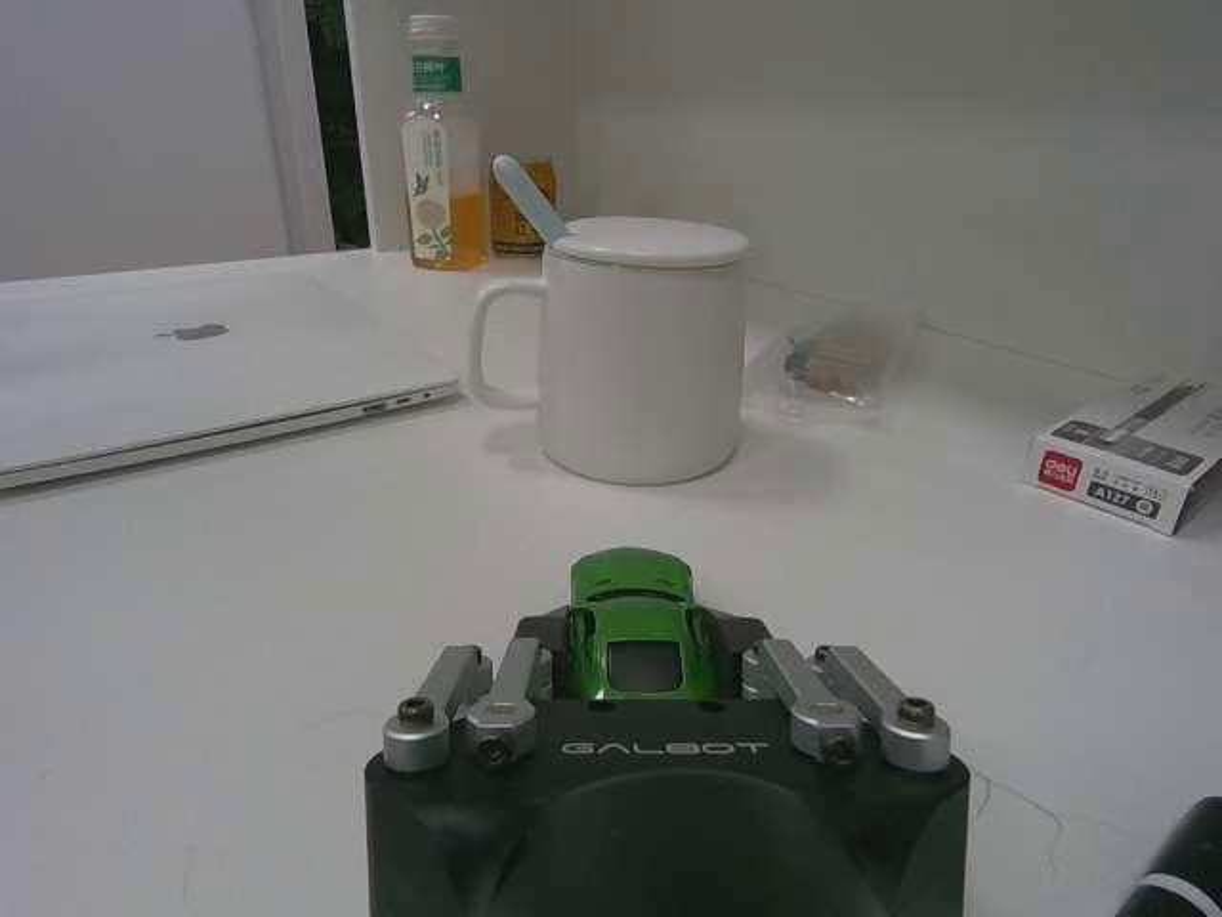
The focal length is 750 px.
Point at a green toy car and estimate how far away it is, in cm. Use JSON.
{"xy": [634, 631], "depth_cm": 19.3}
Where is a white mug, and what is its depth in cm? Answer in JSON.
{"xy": [638, 346], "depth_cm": 28.9}
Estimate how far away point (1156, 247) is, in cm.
41.4
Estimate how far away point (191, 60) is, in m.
1.728
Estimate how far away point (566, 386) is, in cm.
30.6
